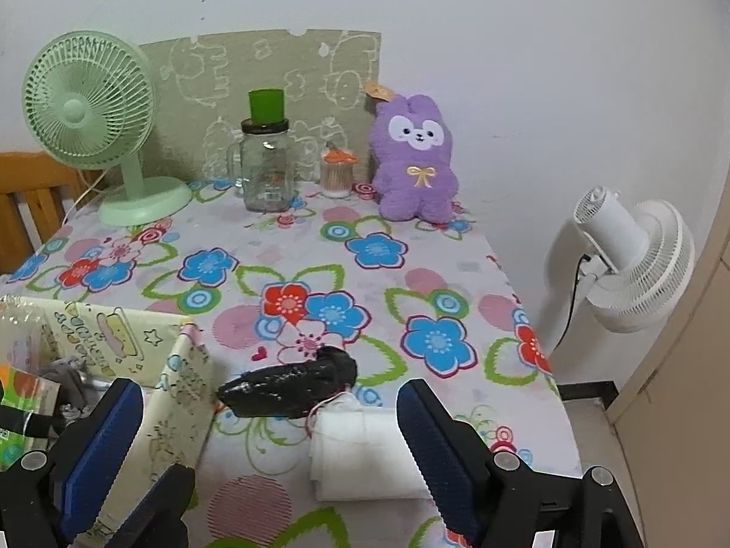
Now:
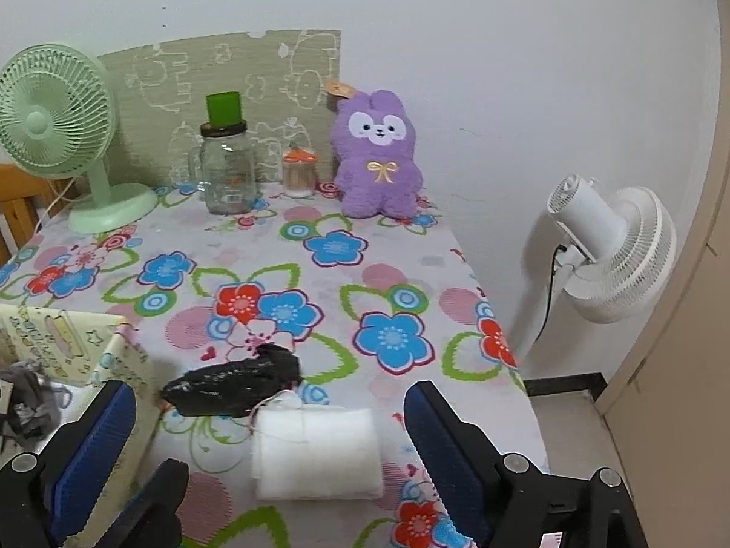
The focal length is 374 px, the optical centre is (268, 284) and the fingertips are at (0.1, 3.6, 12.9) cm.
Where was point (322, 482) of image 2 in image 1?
[379, 482]
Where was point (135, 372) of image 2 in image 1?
[198, 373]
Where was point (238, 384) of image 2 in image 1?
[300, 386]
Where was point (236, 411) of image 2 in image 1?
[293, 412]
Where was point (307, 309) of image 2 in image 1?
[354, 311]
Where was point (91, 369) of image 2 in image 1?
[150, 370]
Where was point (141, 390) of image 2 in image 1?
[202, 391]
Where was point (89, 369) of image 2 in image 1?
[145, 369]
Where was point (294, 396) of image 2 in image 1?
[353, 398]
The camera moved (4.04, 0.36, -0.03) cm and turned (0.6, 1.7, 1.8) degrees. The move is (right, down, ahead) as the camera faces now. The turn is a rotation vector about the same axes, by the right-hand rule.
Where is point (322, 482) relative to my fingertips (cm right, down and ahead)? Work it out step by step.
In image 1: (379, 482)
Lens distortion: too large to triangulate
Estimated depth ≈ 22.5 cm
Right of the camera ≈ 3.6 cm
Down from the camera ≈ 13.4 cm
Offset = (right, down, depth) - fingertips = (3.6, 13.4, 22.5) - (0.1, 3.6, 12.9) = (3.5, 9.8, 9.6) cm
Between the fingers? no
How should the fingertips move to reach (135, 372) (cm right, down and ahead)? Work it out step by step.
In image 1: (198, 373)
Lens distortion: too large to triangulate
Estimated depth ≈ 24.8 cm
Right of the camera ≈ -9.4 cm
Down from the camera ≈ 6.2 cm
Offset = (right, down, depth) - fingertips = (-9.4, 6.2, 24.8) - (0.1, 3.6, 12.9) = (-9.5, 2.6, 11.9) cm
Between the fingers? no
